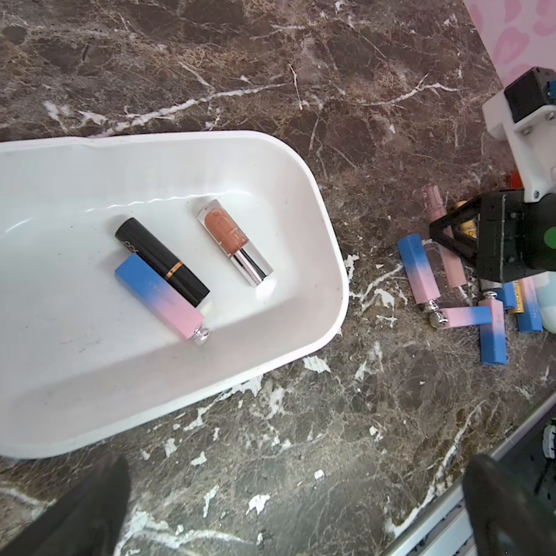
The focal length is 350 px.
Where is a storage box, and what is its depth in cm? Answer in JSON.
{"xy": [312, 219], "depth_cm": 29.3}
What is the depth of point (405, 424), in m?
0.343
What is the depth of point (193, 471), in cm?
25.7
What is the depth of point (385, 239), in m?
0.394
